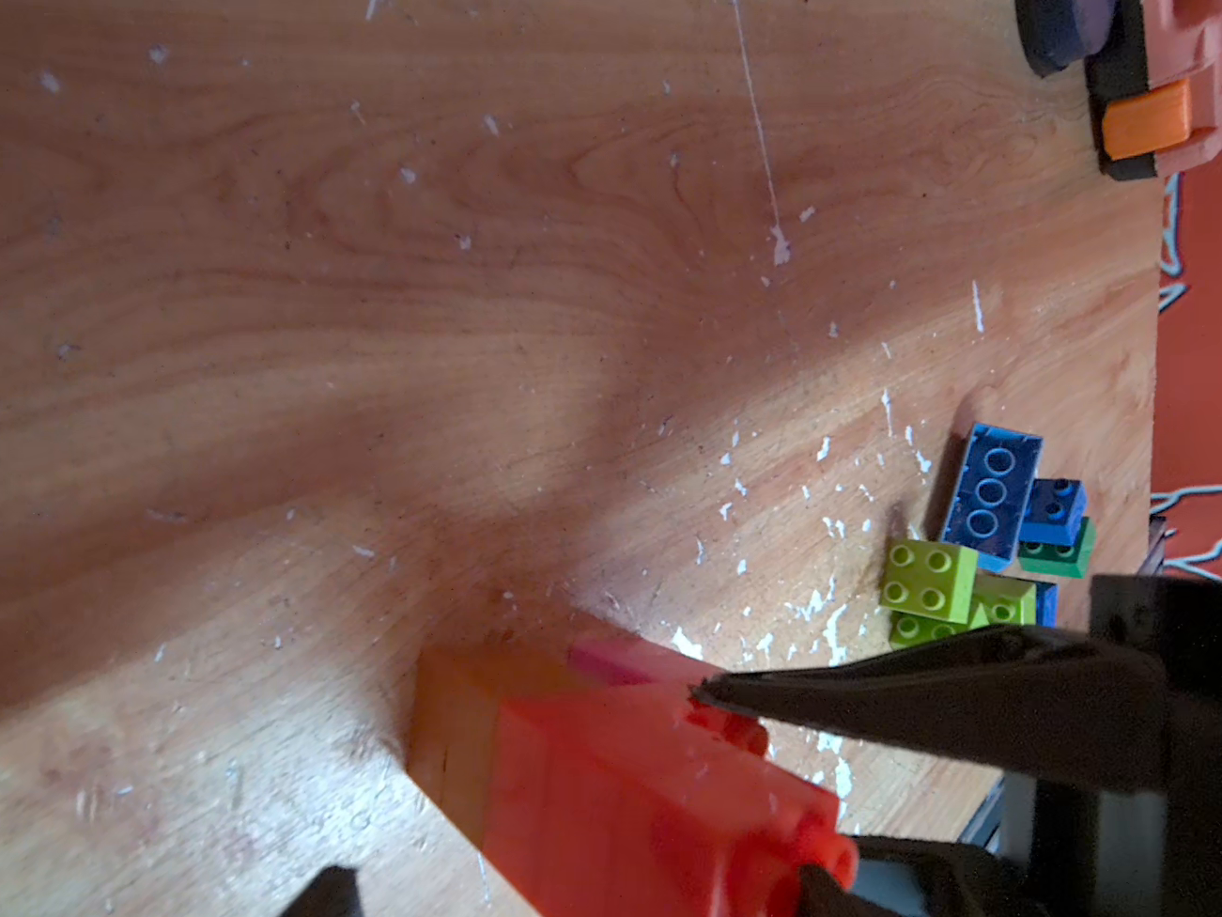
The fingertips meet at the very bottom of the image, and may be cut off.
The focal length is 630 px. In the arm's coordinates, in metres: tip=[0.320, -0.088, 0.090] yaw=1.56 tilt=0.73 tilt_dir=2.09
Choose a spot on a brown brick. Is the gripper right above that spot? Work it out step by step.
Brown brick: at (463, 738)
Where the gripper would land: (382, 731)
Gap right in the picture ≈ 0.011 m
Gap up in the picture ≈ 0.003 m
Picture right, in the arm's axes = (cos(yaw), sin(yaw)) = (cos(1.56), sin(1.56)) = (0.011, 1.000)
Picture up, in the arm's axes = (-sin(yaw), cos(yaw)) = (-1.000, 0.011)
Move = gap right × picture right + gap up × picture up = 0.011 × (0.011, 1.000) + 0.003 × (-1.000, 0.011) = (-0.003, 0.011) m
Goal = tip + move = (0.320, -0.088) + (-0.003, 0.011) = (0.317, -0.077) m
Length of the move = √((-0.003)² + 0.011²) = 0.011 m
Lined up (within 0.02 m)? 0.011 < 0.02, so yes
